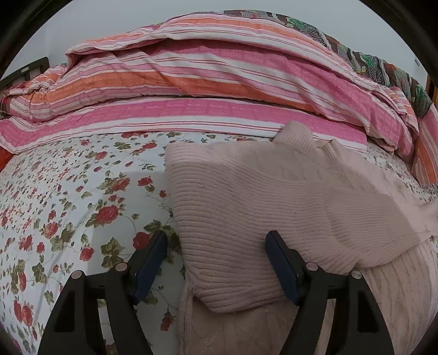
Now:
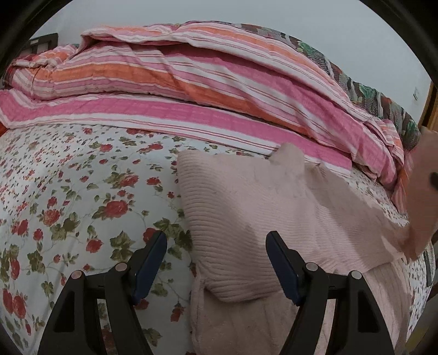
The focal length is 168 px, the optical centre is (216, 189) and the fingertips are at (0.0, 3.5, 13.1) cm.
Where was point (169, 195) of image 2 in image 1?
[160, 194]
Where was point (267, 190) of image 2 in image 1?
[270, 176]
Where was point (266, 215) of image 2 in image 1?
[269, 206]
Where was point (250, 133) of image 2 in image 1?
[251, 117]
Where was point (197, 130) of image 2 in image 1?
[193, 123]
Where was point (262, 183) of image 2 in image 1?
[264, 169]
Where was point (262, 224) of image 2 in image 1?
[263, 217]
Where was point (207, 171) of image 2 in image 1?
[195, 163]
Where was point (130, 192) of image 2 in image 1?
[121, 196]
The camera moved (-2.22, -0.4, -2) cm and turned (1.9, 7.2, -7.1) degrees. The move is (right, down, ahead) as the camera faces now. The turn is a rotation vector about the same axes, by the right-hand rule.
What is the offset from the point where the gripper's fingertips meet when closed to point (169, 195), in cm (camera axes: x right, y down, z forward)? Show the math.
Same point in image 1: (160, 194)
Lens distortion: small
With the camera's turn undone = (160, 194) rotated by (-1.9, -7.2, 7.1) degrees = (135, 191)
Parallax in x = 135 - 169 = -34 px
Pixels from centre = 135 - 216 = -81 px
Depth = (focal length * move right - pixels from centre * move ahead) / parallax = (168 * (-2.22) - (-81) * (-2)) / (-34) = (-372.96 - 162) / (-34) = -534.96 / (-34) = 15.7 cm
Right of the camera = (x - centre x) * depth / focal length = (169 - 216) * 15.7 / 168 = -4.4 cm
Down from the camera = (y - centre y) * depth / focal length = (195 - 189) * 15.7 / 168 = 0.6 cm
Offset = (right, down, depth) - fingertips = (-4.4, 0.6, 15.7) - (0.0, 3.5, 13.1) = (-4.4, -2.9, 2.6) cm
Would closing now pinch that exact spot? no
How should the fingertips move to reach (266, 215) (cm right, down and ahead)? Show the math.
Same point in image 1: (269, 206)
Lens distortion: small
With the camera's turn undone = (269, 206) rotated by (-1.9, -7.2, 7.1) degrees = (244, 216)
Parallax in x = 244 - 266 = -22 px
Pixels from centre = 244 - 216 = 28 px
Depth = (focal length * move right - pixels from centre * move ahead) / parallax = (168 * (-2.22) - 28 * (-2)) / (-22) = (-372.96 - (-56)) / (-22) = -316.96 / (-22) = 14.4 cm
Right of the camera = (x - centre x) * depth / focal length = (266 - 216) * 14.4 / 168 = 4.3 cm
Down from the camera = (y - centre y) * depth / focal length = (215 - 189) * 14.4 / 168 = 2.2 cm
Offset = (right, down, depth) - fingertips = (4.3, 2.2, 14.4) - (0.0, 3.5, 13.1) = (4.3, -1.3, 1.3) cm
Would closing now pinch that exact spot? no
